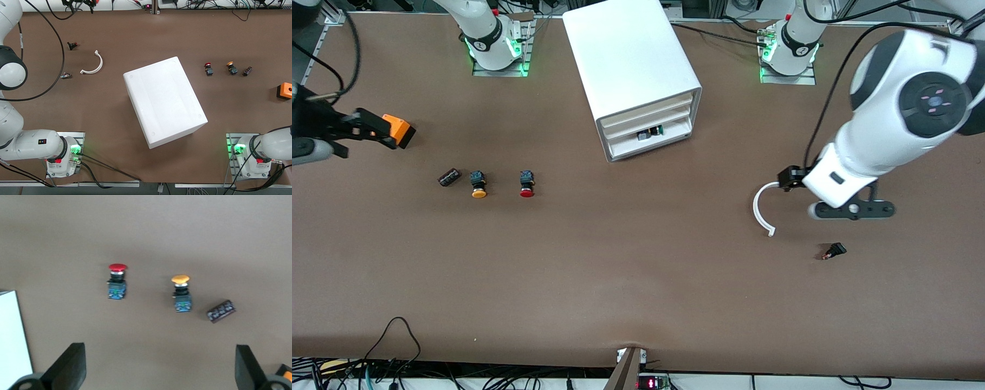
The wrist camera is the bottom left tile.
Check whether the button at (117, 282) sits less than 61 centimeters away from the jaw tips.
yes
